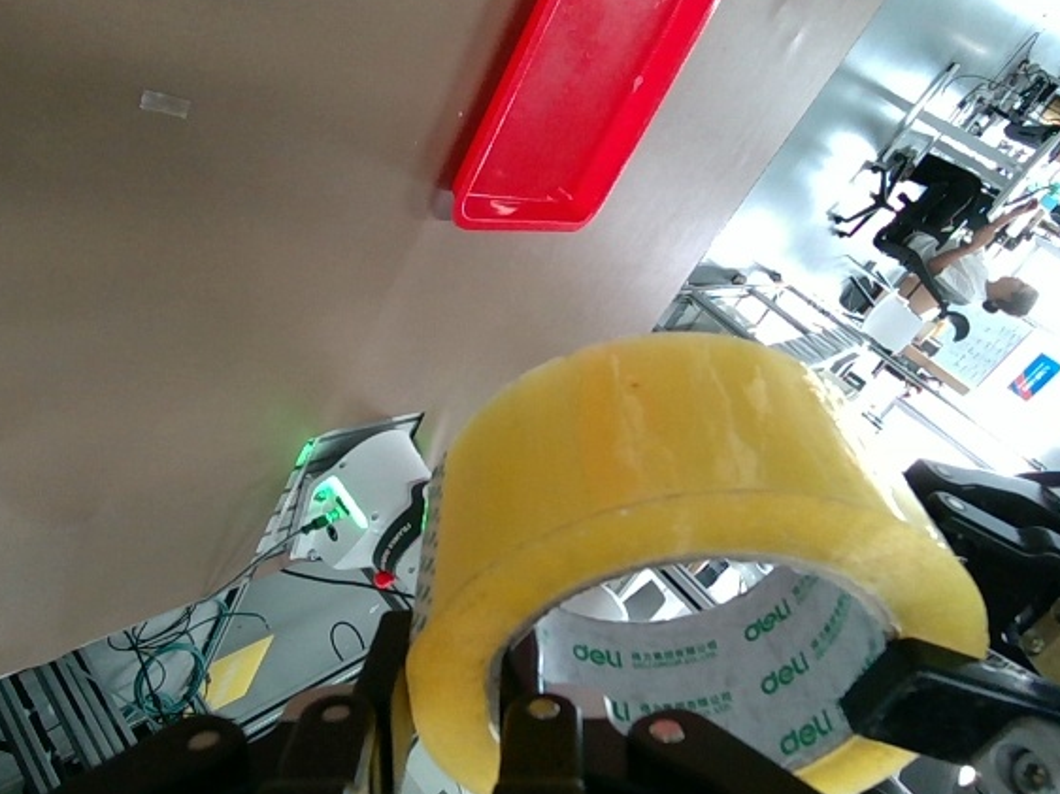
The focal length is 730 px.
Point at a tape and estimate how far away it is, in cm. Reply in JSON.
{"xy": [664, 447], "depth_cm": 11.8}
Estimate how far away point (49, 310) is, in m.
0.51
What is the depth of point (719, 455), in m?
0.12
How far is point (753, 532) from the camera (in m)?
0.11
